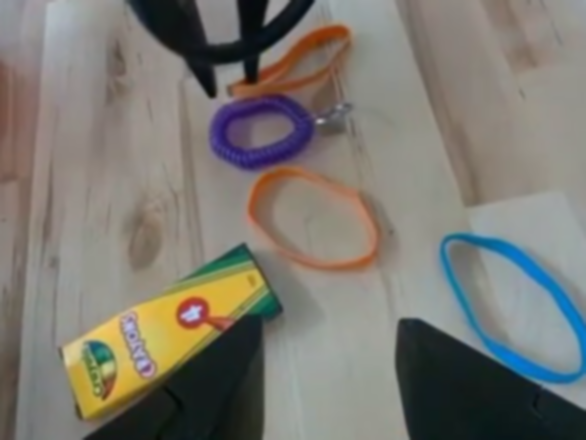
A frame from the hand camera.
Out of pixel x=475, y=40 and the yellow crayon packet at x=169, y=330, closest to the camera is the yellow crayon packet at x=169, y=330.
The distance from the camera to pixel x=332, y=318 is 0.244m.
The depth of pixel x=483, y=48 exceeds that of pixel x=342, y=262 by 0.047m.
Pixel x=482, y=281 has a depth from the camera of 0.241m.
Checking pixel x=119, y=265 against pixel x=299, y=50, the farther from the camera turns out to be pixel x=299, y=50.
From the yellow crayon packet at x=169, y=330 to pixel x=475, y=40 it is 0.218m.
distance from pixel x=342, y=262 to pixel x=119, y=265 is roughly 0.112m
